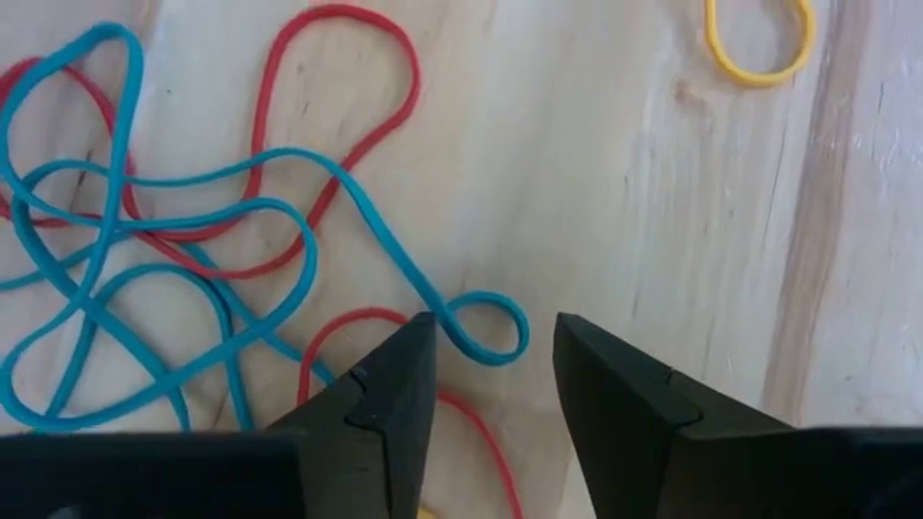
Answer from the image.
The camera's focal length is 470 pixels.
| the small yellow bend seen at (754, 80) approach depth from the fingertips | 4 cm |
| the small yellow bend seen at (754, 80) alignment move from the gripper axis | right 7 cm; up 6 cm |
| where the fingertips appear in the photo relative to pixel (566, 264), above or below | below |
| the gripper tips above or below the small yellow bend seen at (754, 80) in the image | below |
